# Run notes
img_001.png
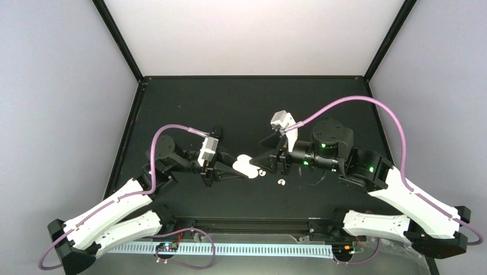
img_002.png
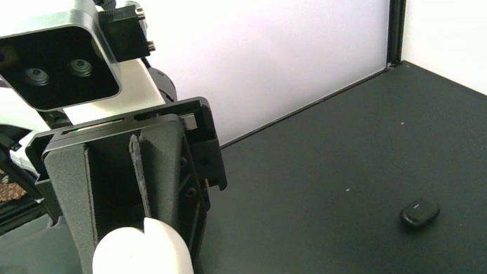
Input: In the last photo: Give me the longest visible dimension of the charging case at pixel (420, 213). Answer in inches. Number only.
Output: 2.6
